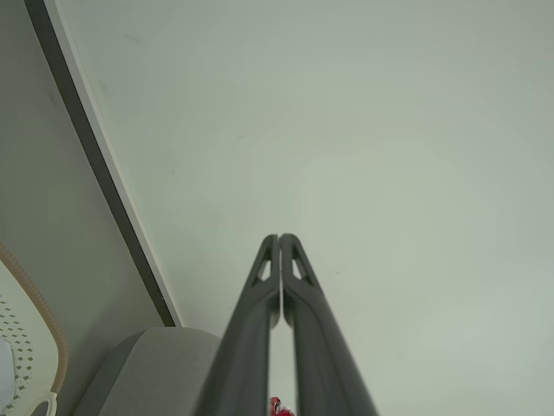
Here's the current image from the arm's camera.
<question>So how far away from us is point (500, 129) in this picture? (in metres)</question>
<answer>0.585 m</answer>
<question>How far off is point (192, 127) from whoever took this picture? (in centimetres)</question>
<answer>61.5 cm</answer>
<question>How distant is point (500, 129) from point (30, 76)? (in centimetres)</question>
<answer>94.2 cm</answer>
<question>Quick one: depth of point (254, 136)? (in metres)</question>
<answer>0.619 m</answer>
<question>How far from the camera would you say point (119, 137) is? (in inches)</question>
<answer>24.9 in</answer>
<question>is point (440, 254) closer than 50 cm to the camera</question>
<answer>no</answer>
